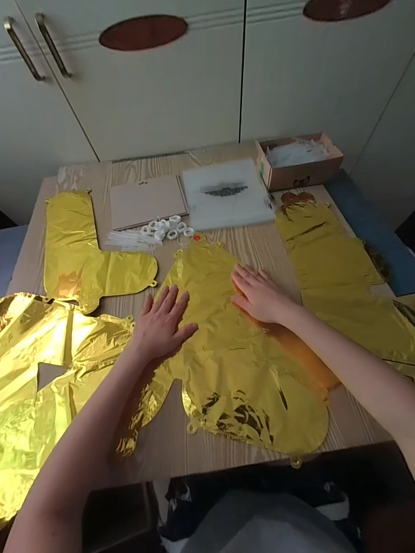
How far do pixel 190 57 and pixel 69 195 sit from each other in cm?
48.3

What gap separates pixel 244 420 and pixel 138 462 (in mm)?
169

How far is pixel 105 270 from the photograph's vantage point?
0.515 m

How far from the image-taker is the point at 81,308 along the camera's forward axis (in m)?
0.463

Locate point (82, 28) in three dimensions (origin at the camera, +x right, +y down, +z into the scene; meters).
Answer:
(-0.275, -0.544, 0.486)

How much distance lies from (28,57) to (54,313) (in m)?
0.587

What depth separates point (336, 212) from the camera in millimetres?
557

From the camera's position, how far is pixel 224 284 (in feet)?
1.559

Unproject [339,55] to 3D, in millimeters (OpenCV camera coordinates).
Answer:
(405, -678, 687)

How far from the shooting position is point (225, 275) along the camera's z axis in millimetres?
485

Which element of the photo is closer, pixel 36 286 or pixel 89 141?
pixel 36 286

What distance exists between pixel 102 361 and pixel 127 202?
42.5 centimetres

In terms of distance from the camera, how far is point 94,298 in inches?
18.57

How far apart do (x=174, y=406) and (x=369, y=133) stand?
1.018m

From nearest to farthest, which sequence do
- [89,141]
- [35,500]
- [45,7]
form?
[35,500]
[45,7]
[89,141]

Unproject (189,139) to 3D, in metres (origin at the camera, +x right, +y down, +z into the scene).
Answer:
(-0.056, -0.414, 0.674)

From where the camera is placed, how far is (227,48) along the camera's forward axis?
0.542 meters

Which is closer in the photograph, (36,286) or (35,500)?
(35,500)

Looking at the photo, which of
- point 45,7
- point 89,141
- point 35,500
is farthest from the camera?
point 89,141

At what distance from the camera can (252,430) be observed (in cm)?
34.8

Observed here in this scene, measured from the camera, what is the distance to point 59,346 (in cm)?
44.3

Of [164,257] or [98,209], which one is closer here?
[164,257]

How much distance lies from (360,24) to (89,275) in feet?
3.244
